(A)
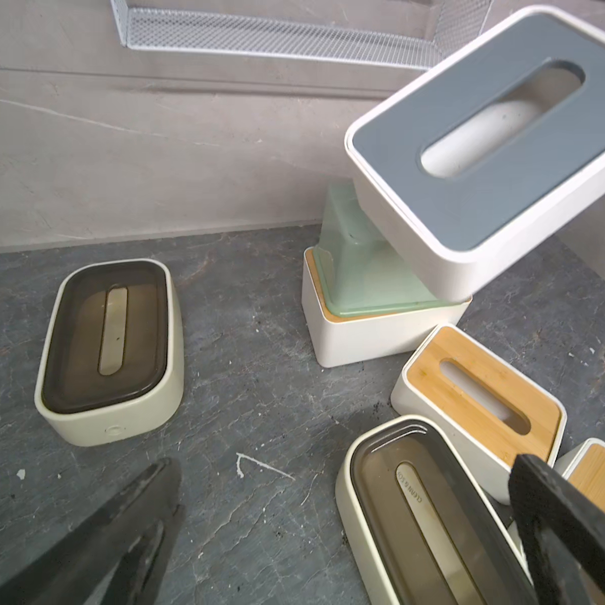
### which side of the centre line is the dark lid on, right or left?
left

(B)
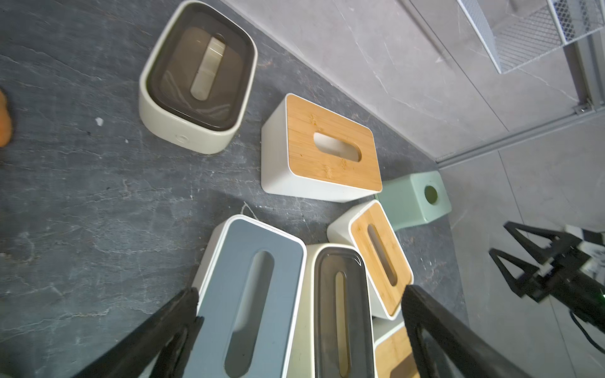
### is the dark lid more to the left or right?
left

